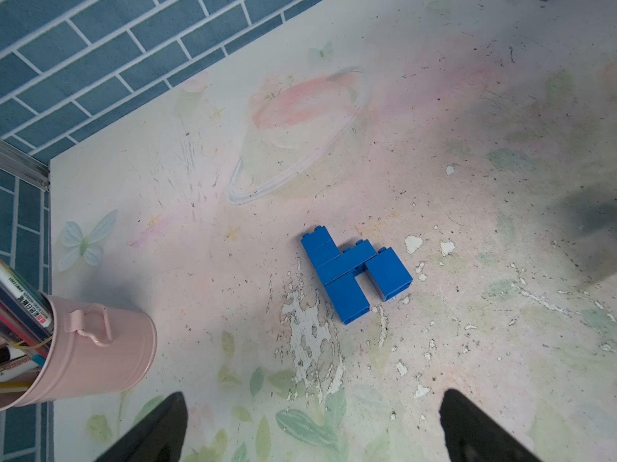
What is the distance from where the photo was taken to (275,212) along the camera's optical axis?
347 millimetres

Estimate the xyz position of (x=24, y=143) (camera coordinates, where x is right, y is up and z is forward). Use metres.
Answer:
(-0.515, 0.149, 0.494)

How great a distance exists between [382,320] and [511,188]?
0.199m

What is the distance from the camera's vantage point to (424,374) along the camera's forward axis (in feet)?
0.788

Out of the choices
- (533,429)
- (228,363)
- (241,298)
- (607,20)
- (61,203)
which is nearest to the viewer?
(533,429)

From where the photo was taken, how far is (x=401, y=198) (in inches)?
12.29

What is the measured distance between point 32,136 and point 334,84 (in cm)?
54.5

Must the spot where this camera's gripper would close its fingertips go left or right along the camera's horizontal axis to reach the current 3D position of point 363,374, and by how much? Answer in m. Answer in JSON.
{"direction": "right", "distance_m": 0.054}

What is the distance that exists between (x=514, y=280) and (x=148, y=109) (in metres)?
0.600

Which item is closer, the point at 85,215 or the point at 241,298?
the point at 241,298

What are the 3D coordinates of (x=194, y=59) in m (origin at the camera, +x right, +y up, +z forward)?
(-0.207, 0.291, 0.498)

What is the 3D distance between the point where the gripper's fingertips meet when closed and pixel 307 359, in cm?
19.3

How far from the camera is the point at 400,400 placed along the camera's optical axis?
0.778 feet

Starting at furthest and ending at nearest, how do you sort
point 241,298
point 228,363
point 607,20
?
point 607,20, point 241,298, point 228,363

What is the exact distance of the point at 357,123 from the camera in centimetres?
36.8

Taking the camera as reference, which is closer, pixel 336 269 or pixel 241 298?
pixel 336 269

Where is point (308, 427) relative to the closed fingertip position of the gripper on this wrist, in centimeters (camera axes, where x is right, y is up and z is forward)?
(-0.2, -12.6, 15.5)

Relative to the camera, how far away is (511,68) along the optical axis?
0.343 m

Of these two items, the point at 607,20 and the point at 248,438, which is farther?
the point at 607,20

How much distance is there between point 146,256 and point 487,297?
16.73 inches

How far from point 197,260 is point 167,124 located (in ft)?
0.829

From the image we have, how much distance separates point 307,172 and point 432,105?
185 mm

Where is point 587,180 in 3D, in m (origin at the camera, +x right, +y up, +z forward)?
(0.294, 0.049, 0.271)

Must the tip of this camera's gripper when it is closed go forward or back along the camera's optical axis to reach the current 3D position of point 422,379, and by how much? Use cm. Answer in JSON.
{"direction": "forward", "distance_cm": 14.7}

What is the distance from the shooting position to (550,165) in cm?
28.6

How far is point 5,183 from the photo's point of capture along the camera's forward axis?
478 millimetres

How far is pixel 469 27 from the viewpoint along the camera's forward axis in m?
0.384
